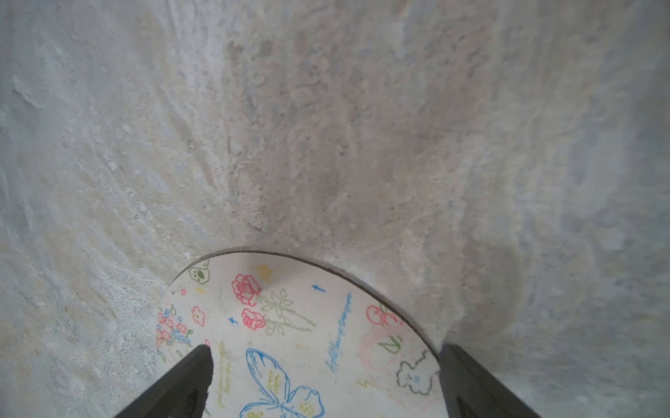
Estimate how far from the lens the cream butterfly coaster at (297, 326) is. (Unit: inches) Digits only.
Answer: 4.2
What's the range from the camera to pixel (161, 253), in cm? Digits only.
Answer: 12.2
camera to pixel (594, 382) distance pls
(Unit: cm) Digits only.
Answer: 7.9
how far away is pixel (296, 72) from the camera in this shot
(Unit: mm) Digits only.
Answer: 80
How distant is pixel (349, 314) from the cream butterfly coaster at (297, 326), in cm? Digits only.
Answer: 2.7
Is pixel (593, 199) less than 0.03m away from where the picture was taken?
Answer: No
